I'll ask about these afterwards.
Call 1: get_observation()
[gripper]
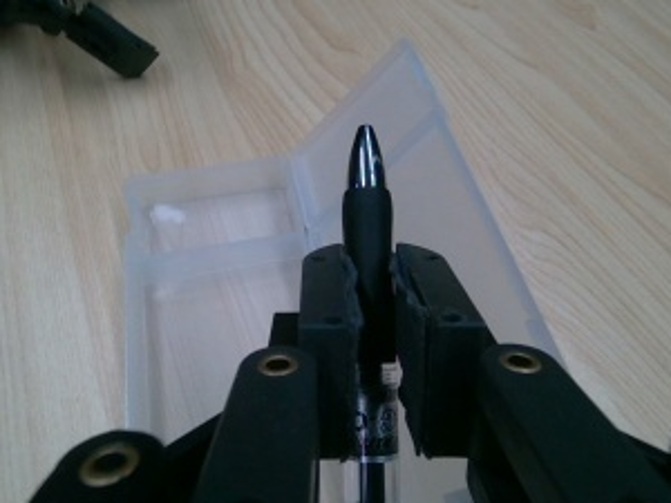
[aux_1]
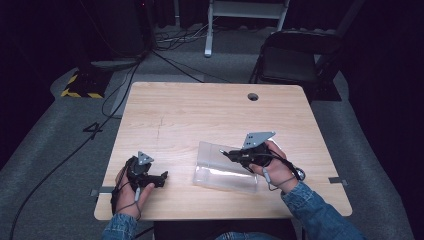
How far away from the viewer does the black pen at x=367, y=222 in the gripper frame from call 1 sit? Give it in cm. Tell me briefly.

Somewhere near 9.9cm.

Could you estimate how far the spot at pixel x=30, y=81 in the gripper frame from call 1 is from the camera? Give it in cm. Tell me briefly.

26.0cm from the camera.

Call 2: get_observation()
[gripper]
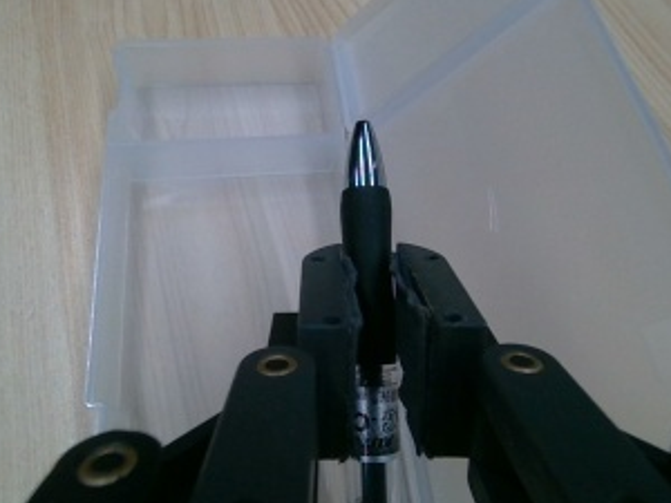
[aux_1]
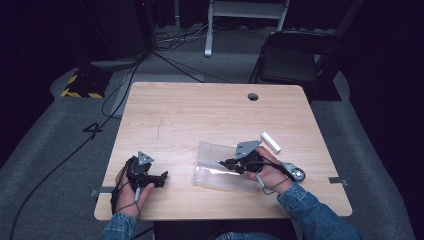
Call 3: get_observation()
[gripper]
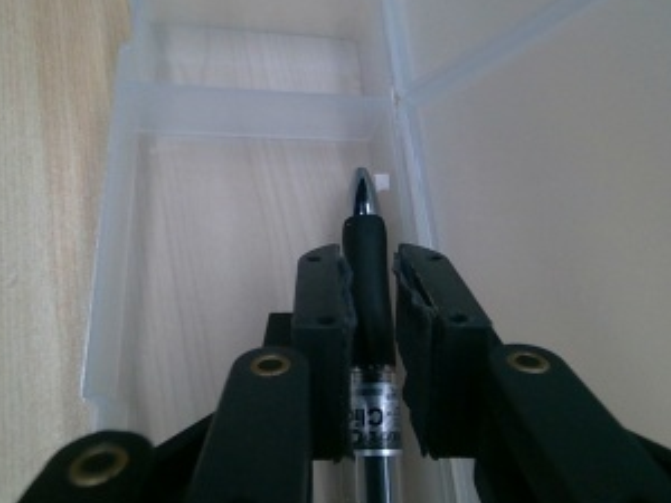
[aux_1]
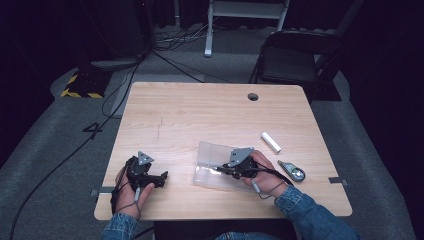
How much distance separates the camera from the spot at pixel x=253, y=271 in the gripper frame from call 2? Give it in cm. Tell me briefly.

Looks like 14.9cm.

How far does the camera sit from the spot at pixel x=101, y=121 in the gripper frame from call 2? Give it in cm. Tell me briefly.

Approximately 16.6cm.

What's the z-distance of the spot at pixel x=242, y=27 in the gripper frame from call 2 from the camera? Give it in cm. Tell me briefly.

Somewhere near 19.2cm.

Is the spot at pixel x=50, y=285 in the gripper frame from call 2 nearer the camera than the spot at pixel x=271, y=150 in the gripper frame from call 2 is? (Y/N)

Y

